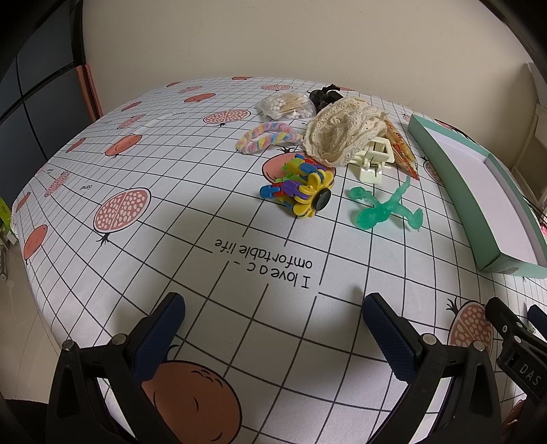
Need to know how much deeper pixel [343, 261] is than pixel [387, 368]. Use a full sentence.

The depth of pixel [343, 261] minus the depth of pixel [387, 368] comes out to 4.4 centimetres.

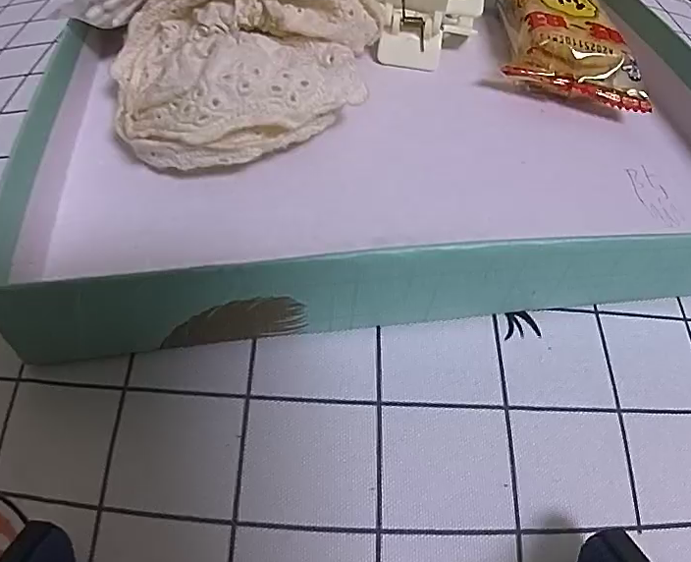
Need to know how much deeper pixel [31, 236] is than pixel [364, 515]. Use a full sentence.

The depth of pixel [31, 236] minus the depth of pixel [364, 515] comes out to 3.1 centimetres.

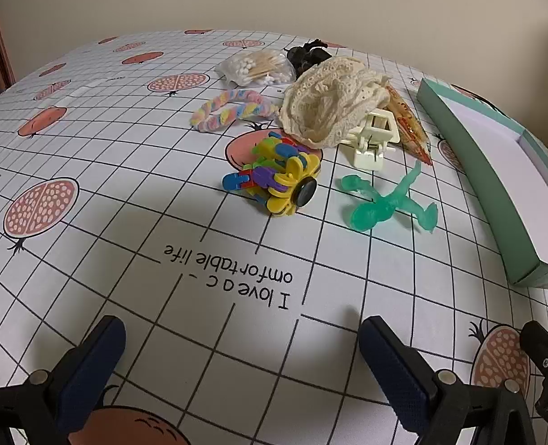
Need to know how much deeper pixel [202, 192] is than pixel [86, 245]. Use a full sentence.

The depth of pixel [202, 192] minus the depth of pixel [86, 245] comes out to 3.3 centimetres.

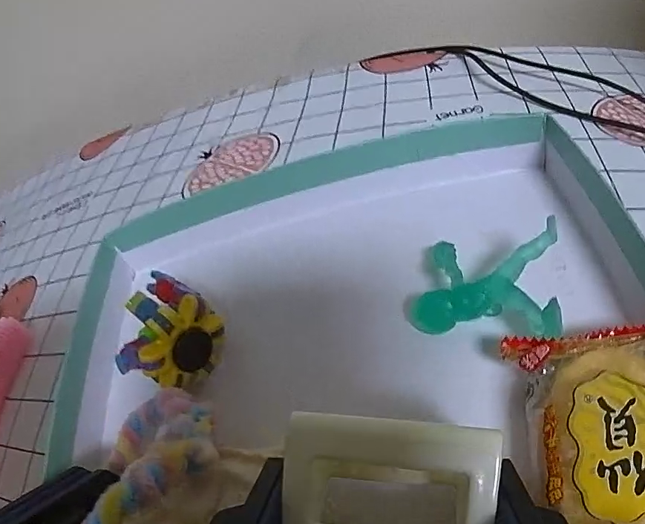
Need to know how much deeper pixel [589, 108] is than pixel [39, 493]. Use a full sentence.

The depth of pixel [589, 108] minus the depth of pixel [39, 493] comes out to 12.0 centimetres.

